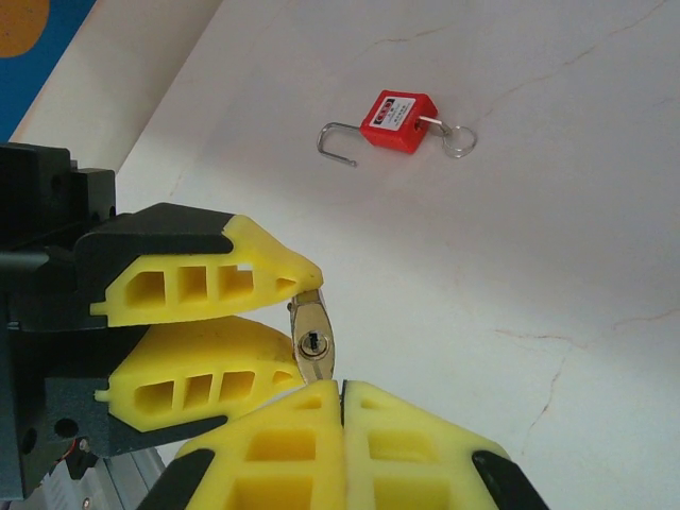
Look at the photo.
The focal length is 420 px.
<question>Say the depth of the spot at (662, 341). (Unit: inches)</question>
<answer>approximately 7.1 in</answer>
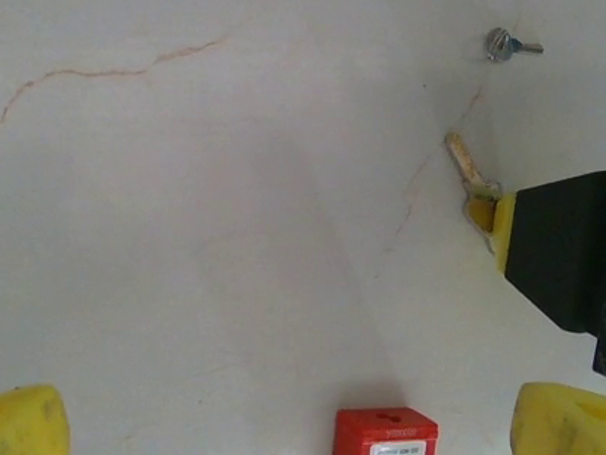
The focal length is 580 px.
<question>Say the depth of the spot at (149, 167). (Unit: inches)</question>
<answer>approximately 8.0 in</answer>
